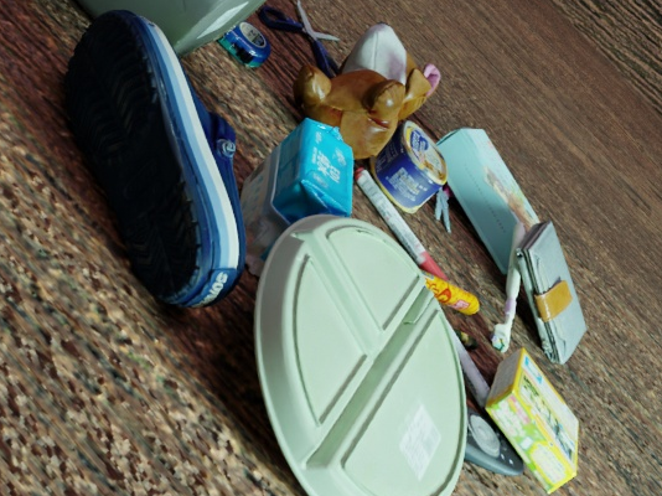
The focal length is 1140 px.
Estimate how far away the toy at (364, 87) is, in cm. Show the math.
Edges: (391, 28), (308, 118)
Actual size: about 12.9 cm
Size in pixels = sqrt((391 - 308)^2 + (118 - 28)^2) = 122 px
Depth = focal length * actual size / size in pixels = 1140 * 12.9 / 122 = 120.5 cm
